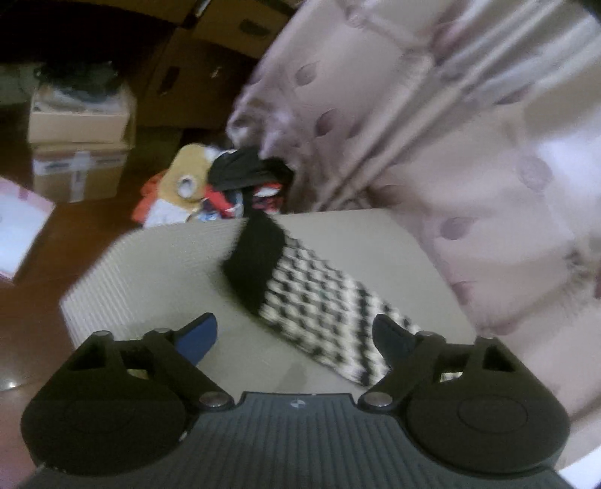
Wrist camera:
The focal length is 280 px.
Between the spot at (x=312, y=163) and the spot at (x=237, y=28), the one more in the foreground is the spot at (x=237, y=28).
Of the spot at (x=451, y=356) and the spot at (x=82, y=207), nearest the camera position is the spot at (x=451, y=356).
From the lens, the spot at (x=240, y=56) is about 58.4 cm away.
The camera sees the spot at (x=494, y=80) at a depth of 36.0 cm.
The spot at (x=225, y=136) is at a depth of 73.6 cm.
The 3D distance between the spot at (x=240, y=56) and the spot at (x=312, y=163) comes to 34.9 cm.
